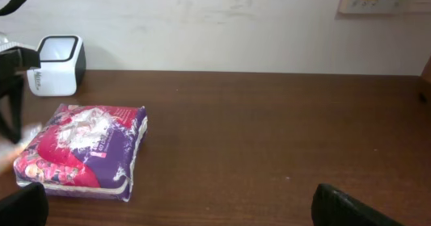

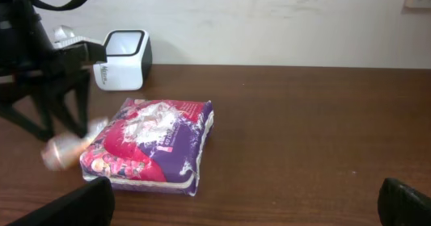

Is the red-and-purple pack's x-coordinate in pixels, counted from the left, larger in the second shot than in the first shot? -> yes
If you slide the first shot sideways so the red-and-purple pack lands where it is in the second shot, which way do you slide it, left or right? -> right
